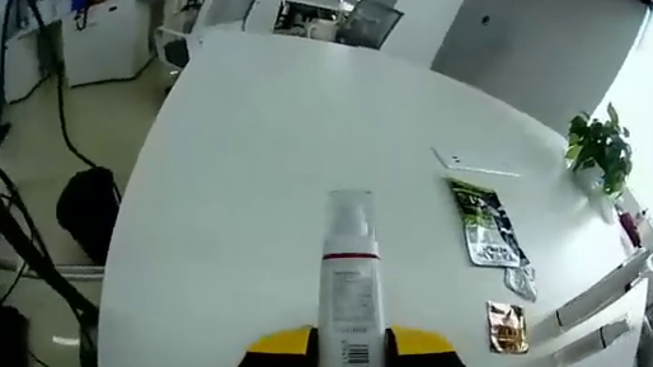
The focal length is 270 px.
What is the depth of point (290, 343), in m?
0.09
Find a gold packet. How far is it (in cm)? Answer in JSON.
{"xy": [508, 326], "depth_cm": 24.5}
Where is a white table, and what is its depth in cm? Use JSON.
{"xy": [253, 156], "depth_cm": 30.2}
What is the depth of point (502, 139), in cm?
64.9
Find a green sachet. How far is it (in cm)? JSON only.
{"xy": [485, 224], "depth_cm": 34.8}
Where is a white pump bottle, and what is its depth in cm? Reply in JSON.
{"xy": [351, 329], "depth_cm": 9.8}
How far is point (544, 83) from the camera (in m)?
1.92
